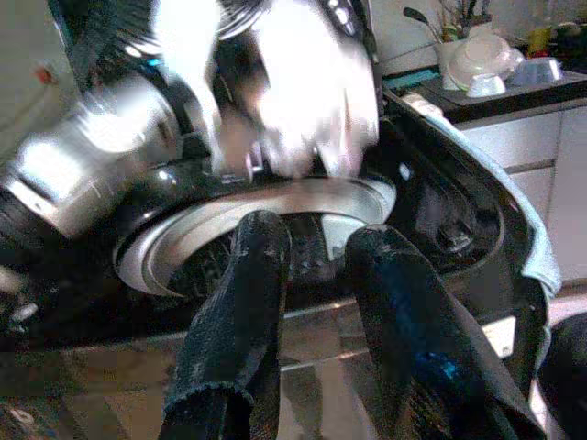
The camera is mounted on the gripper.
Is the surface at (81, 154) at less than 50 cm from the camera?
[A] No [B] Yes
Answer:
B
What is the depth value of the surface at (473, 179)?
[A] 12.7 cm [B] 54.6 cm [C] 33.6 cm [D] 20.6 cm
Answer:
C
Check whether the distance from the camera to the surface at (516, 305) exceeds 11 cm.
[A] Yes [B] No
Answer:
A
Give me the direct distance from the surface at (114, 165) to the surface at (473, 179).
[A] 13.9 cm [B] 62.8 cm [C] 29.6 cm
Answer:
C
